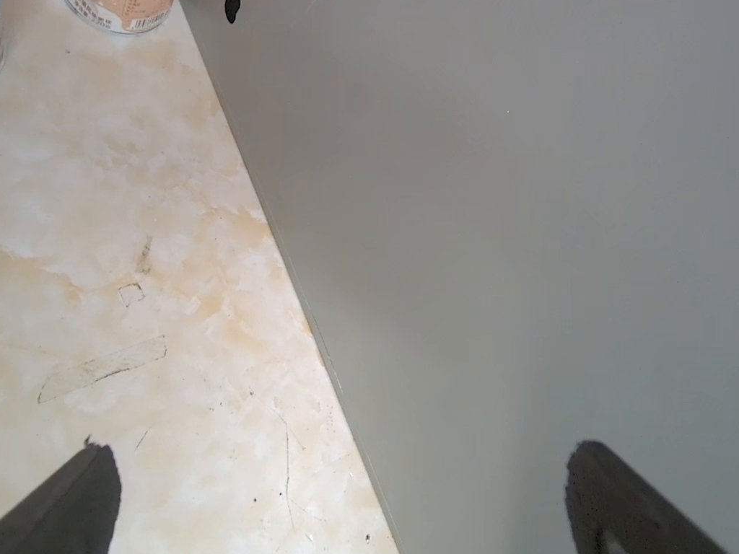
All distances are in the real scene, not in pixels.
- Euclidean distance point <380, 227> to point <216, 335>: 13.7 centimeters.
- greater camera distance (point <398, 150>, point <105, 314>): Point <105, 314>.
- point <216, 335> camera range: 31.8 centimeters.
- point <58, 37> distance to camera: 27.7 centimeters.
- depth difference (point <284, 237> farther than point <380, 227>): 8.1 centimeters.
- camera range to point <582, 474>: 10.5 centimeters.
